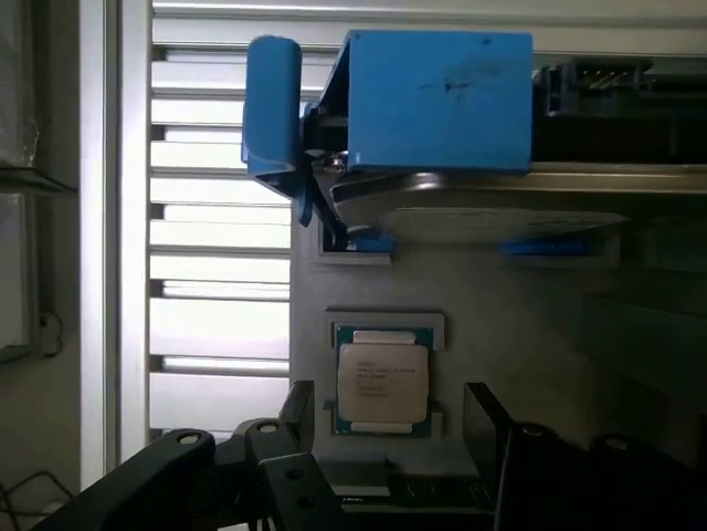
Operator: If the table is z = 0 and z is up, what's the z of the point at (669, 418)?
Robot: 0.0 cm
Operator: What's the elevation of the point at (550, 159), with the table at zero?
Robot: 15.0 cm
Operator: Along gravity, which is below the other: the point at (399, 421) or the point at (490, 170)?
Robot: the point at (399, 421)
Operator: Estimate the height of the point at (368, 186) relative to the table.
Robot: 14.1 cm
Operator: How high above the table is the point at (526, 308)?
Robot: 0.0 cm
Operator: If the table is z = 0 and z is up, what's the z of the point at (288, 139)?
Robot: 16.2 cm
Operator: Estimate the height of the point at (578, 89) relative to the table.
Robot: 15.0 cm
